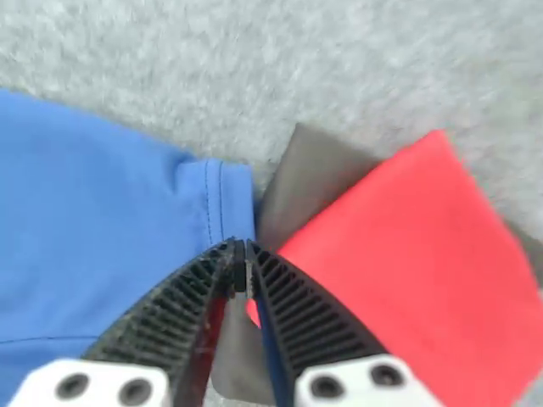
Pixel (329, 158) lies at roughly 21.1 centimetres from the camera.
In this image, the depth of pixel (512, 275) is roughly 22.0 centimetres.
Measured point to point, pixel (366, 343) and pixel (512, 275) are 17.8 centimetres apart.
